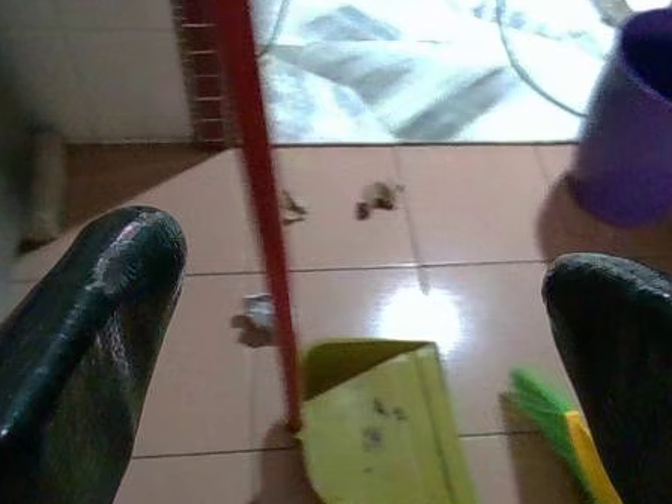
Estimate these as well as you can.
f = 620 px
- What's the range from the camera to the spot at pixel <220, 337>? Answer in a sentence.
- That's 96.6 cm.
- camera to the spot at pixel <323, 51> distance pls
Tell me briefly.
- Estimated at 136.8 cm.
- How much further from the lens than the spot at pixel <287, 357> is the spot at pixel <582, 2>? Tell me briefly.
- By about 94.0 cm.
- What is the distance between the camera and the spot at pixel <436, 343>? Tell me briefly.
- Roughly 98.9 cm from the viewpoint.
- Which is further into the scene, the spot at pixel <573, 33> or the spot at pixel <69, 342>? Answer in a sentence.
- The spot at pixel <573, 33> is the farther one.
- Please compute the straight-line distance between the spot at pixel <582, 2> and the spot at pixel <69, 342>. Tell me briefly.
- Estimated: 173.4 cm.
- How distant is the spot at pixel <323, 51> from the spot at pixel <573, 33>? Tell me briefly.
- 60.9 cm
